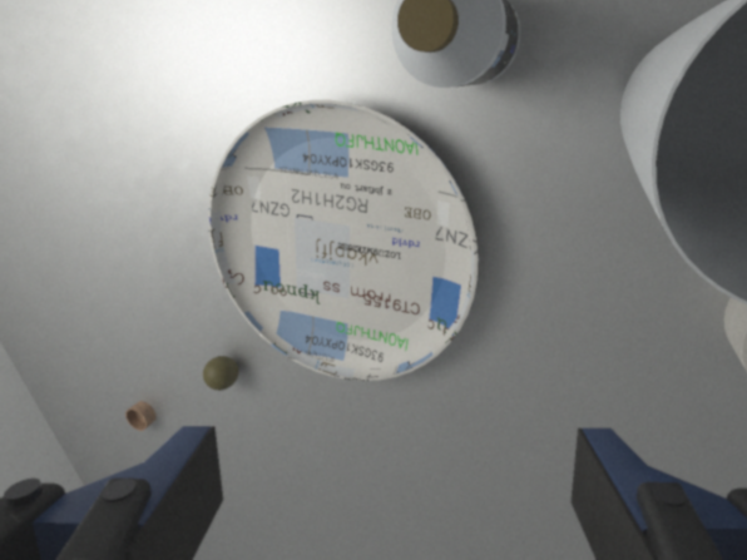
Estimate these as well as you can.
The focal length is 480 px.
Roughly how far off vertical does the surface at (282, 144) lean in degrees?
69
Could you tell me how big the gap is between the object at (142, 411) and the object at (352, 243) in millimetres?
267
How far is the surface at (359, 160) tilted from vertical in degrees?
90
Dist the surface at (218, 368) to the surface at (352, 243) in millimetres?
228
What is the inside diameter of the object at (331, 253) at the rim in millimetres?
269
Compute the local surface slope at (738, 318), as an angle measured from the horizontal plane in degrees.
90
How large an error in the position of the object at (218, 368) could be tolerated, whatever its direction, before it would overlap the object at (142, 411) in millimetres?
154
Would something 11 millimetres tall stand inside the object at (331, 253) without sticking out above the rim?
yes
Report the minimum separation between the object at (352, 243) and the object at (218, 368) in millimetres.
75
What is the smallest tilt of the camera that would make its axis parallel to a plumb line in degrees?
32
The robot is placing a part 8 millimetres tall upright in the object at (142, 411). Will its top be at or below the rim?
yes
